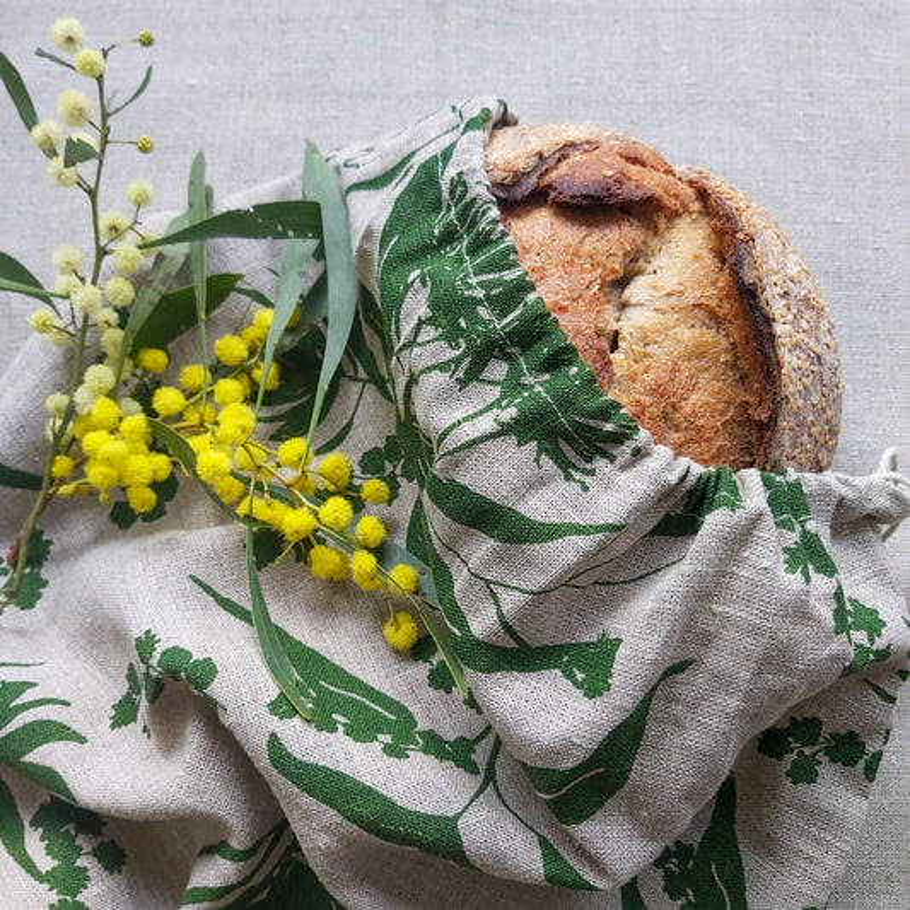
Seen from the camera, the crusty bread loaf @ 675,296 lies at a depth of 66 centimeters.
